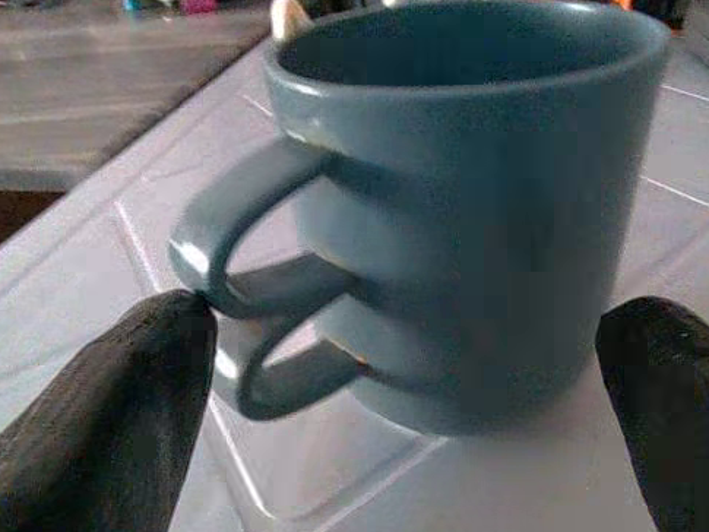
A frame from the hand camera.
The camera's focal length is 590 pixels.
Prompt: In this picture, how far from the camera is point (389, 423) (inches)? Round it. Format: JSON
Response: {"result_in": 6}

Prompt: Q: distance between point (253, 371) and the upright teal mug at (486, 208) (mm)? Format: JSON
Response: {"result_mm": 51}

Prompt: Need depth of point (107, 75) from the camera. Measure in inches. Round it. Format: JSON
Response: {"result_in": 19}

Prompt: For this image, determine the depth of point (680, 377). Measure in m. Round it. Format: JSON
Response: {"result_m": 0.08}

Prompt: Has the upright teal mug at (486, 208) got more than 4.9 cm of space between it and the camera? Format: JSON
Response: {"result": true}

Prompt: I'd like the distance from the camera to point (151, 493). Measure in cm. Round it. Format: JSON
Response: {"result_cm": 7}

